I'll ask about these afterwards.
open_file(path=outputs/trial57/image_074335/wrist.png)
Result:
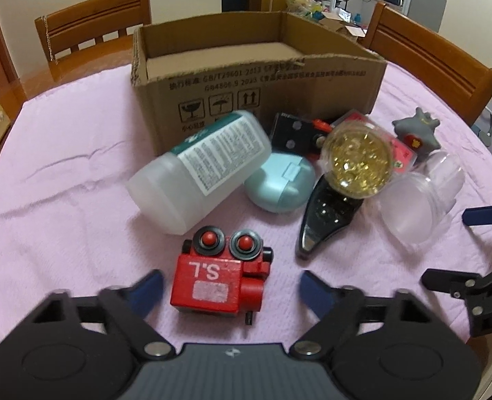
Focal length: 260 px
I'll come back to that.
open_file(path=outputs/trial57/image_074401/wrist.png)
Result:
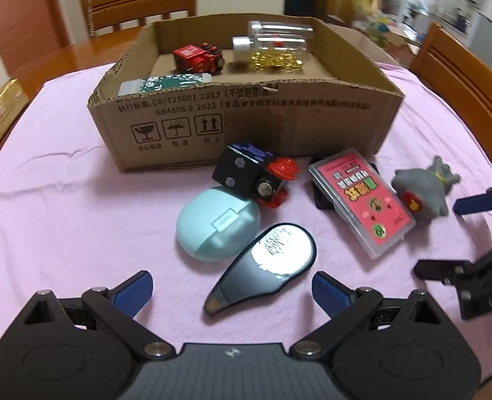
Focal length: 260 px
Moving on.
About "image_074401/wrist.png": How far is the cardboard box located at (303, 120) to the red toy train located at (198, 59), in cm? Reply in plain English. About 16.4 centimetres.
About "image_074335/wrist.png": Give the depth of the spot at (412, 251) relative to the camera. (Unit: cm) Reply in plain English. About 17.3 centimetres from the camera.
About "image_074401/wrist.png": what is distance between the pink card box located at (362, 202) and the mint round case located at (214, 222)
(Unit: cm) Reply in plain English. roughly 11.0 centimetres
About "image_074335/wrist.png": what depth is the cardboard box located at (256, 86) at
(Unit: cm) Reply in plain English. 19.3 centimetres, roughly.
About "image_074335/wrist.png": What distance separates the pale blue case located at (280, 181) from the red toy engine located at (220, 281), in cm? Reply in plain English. They're about 8.3 centimetres apart.
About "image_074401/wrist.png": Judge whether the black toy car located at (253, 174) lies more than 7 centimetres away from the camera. yes
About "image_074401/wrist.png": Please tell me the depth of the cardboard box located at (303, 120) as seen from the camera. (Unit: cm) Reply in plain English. Depth: 18.7 centimetres.
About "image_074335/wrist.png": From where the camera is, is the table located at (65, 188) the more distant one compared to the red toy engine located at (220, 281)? yes
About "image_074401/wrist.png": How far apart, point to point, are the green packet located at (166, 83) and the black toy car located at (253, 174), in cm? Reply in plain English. Roughly 11.5 centimetres in a straight line.
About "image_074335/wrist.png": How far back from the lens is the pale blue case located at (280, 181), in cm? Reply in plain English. Estimated at 17.7 centimetres.
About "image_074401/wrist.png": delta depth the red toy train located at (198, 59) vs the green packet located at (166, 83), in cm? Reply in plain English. About 6.9 centimetres further away.
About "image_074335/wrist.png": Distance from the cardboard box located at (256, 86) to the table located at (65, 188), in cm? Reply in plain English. Looks like 19.1 centimetres.
